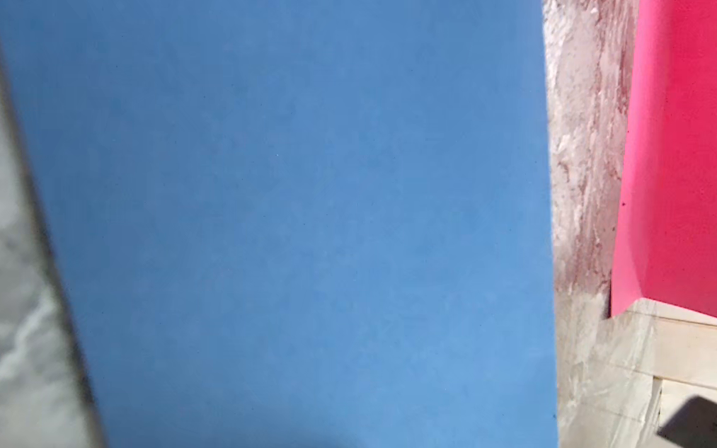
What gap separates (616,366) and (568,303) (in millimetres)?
150

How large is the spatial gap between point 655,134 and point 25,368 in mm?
349

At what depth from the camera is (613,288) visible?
0.894 feet

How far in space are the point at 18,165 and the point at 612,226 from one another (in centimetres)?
27.1

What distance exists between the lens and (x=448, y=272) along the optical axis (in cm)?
10.5

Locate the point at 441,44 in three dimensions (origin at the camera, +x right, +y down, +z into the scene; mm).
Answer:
(17, -35, 100)

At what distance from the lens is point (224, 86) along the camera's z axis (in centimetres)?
6.8

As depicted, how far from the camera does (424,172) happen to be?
0.322ft

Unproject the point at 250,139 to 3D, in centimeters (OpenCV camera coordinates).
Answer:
(-1.6, -1.1, 7.1)

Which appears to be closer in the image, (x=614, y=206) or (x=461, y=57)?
(x=461, y=57)

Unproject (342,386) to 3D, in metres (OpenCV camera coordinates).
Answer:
(-0.003, 0.027, 0.084)

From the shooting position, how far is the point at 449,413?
10.8cm

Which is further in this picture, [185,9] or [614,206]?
[614,206]

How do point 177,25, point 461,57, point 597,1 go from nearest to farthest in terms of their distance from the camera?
point 177,25 < point 461,57 < point 597,1

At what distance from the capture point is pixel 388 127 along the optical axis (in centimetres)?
9.1

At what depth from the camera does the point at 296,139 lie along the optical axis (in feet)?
0.25

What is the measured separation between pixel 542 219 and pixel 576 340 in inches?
4.37

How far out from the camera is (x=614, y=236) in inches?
10.38

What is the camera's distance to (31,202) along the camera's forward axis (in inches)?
1.98

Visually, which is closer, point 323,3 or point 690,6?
point 323,3

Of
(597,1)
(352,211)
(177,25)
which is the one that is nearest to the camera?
(177,25)

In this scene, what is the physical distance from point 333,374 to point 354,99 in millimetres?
45

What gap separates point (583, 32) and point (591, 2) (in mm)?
14
